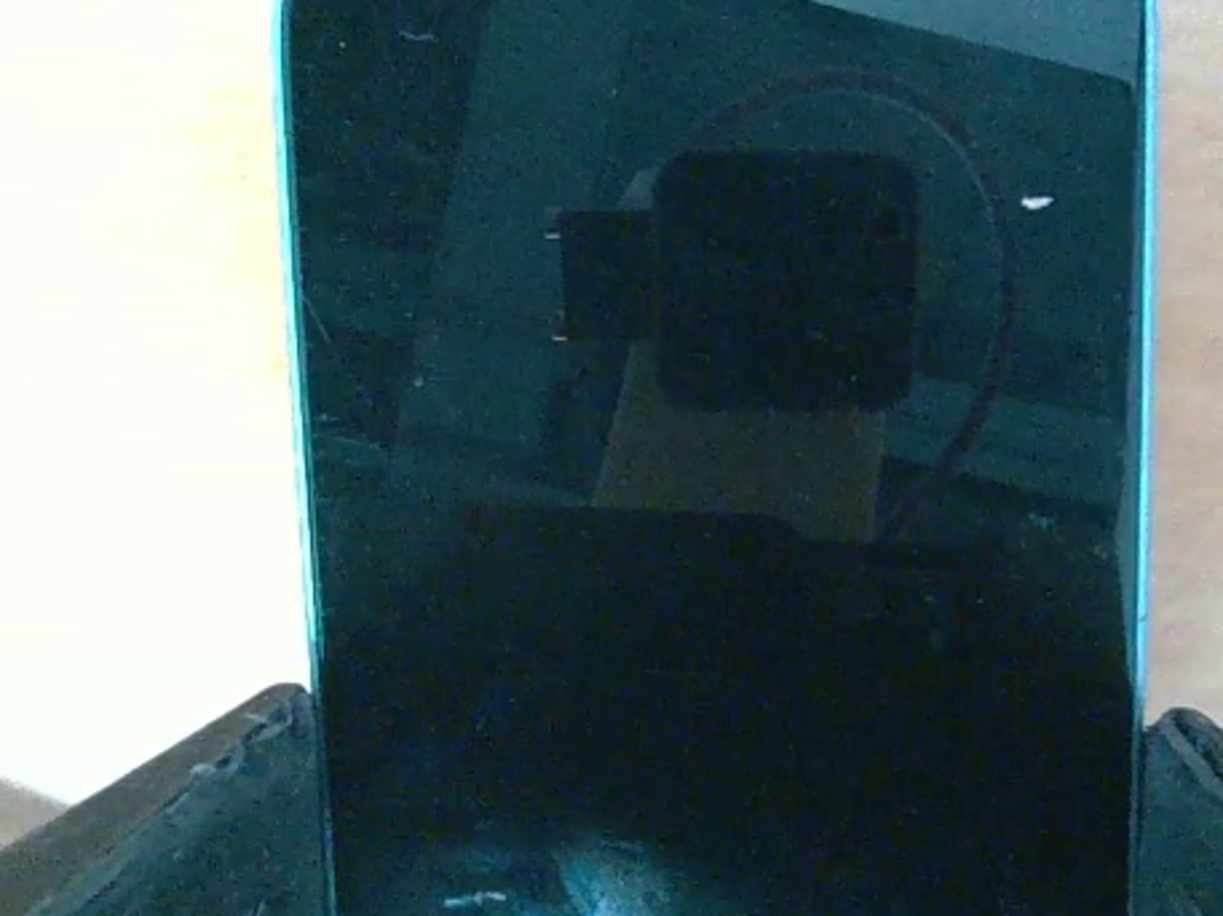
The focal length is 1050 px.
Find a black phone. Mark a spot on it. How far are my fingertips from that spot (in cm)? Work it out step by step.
Where the fingertips would meet: pixel (735, 740), depth ≈ 9.6 cm
Black phone: pixel (723, 188), depth ≈ 8.4 cm
Ahead = object depth - fingertip depth = 8.4 - 9.6 = -1.2 cm
Right of the fingertips ≈ -0.1 cm
Down from the fingertips ≈ -4.8 cm
Total distance = sqrt(ahead^2 + right^2 + down^2) = sqrt((-1.2)^2 + (-0.1)^2 + (-4.8)^2) = 4.9 cm
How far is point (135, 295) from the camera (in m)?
0.106
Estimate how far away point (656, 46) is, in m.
0.083
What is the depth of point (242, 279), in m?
0.105
